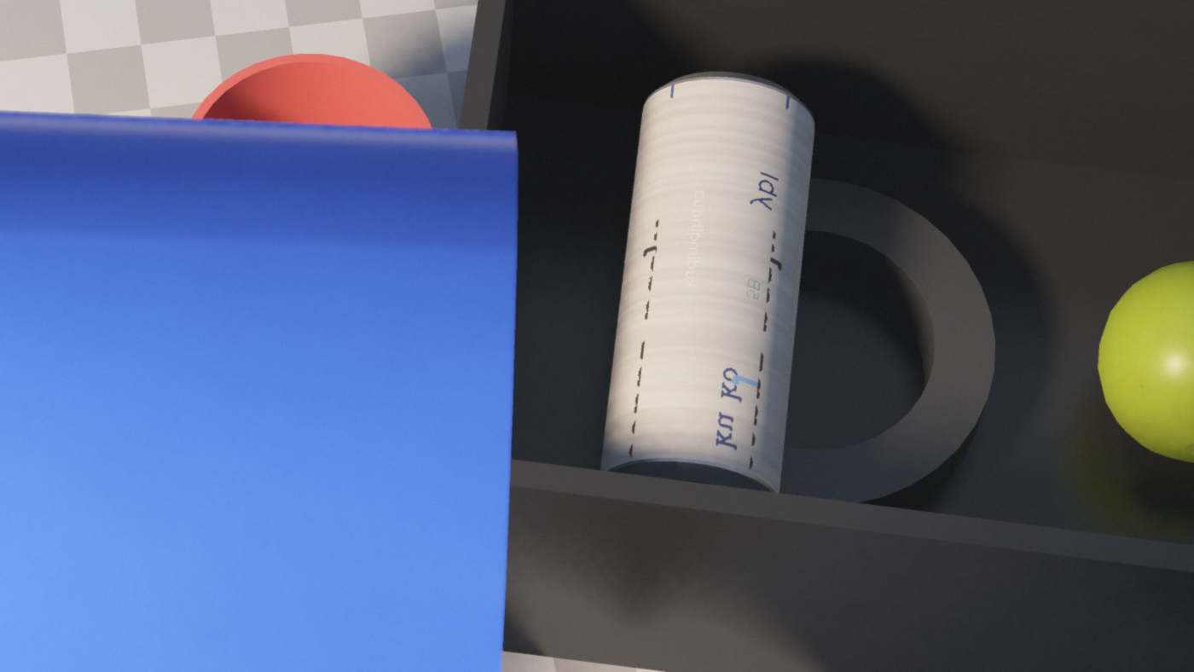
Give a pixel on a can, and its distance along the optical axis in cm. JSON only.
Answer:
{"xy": [710, 283], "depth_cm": 110.4}

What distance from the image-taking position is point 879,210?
1.182 metres

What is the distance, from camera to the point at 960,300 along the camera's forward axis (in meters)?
1.169

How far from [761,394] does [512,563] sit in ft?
0.293

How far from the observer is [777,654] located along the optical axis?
1114 mm

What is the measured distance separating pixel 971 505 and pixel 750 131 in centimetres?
13.9

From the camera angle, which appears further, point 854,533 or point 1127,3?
point 1127,3

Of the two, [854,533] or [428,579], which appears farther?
[854,533]

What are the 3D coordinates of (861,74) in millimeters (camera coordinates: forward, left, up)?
(1185, -84, 82)

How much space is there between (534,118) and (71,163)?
0.691 metres

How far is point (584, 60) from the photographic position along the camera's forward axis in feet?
3.927

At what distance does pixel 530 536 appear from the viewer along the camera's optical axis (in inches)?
41.67

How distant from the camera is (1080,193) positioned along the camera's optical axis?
1.216 metres

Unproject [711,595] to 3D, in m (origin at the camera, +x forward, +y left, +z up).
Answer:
(1.081, -0.033, -0.075)

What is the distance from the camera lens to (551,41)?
3.900 ft

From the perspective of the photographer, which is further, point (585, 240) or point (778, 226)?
point (585, 240)

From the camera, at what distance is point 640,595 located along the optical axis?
3.565 feet

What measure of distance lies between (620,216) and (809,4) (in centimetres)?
9.9
